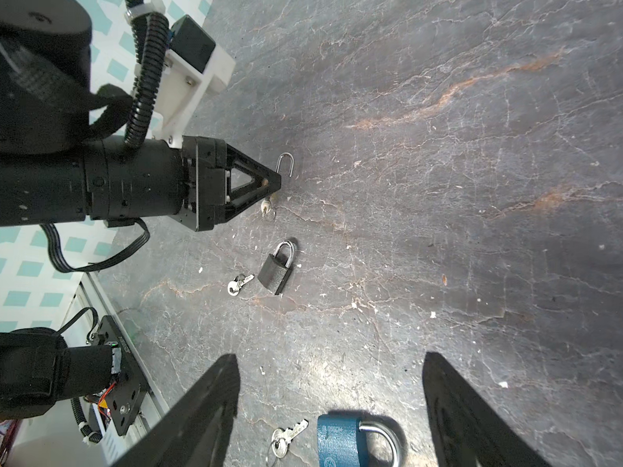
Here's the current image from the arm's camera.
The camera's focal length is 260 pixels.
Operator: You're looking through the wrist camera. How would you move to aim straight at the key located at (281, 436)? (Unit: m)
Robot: 0.042 m to the left; 0.173 m down
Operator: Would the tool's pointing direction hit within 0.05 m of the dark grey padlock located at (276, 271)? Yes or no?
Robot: no
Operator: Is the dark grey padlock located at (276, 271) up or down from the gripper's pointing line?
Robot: down
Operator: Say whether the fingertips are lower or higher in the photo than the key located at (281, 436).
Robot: higher
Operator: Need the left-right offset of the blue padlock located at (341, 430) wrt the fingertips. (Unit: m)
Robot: 0.009 m to the right
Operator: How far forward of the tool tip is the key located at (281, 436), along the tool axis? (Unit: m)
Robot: approx. 0.065 m
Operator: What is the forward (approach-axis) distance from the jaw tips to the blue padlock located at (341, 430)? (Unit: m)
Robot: approx. 0.045 m
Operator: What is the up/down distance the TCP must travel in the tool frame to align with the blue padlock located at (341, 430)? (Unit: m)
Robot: 0.125 m down
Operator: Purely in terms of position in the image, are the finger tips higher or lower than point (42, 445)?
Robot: higher
